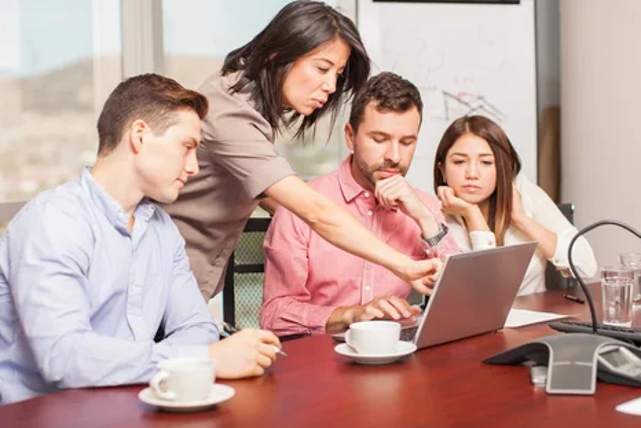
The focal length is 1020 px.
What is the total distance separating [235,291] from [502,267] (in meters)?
0.90

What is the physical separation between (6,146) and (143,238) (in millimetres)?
1763

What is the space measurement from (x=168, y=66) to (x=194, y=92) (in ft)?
6.63

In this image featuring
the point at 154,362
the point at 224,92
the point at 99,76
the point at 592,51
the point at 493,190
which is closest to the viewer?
the point at 154,362

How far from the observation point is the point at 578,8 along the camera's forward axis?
4.50 meters

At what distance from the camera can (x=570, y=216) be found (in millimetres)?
3384

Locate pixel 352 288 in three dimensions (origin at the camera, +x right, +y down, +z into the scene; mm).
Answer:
(81, 186, 2551)

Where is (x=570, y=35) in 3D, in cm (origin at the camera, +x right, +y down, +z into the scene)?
(112, -80, 456)

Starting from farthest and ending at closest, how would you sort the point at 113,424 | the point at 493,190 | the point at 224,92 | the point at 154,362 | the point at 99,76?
1. the point at 99,76
2. the point at 493,190
3. the point at 224,92
4. the point at 154,362
5. the point at 113,424

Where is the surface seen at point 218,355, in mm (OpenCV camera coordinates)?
(-159, 220, 1578)

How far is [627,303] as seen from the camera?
6.82ft

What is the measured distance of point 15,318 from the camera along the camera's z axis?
5.72 feet

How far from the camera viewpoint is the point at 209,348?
5.24 feet

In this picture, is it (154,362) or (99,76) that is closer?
(154,362)

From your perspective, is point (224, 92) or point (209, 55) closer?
point (224, 92)

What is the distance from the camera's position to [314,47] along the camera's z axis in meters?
2.31

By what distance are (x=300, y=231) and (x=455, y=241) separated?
16.3 inches

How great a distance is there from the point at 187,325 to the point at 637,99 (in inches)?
116

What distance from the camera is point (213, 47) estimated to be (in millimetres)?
4082

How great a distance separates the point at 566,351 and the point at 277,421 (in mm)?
487

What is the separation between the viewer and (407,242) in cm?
263

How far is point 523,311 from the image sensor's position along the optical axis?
226cm

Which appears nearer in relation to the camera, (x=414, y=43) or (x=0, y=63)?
(x=0, y=63)
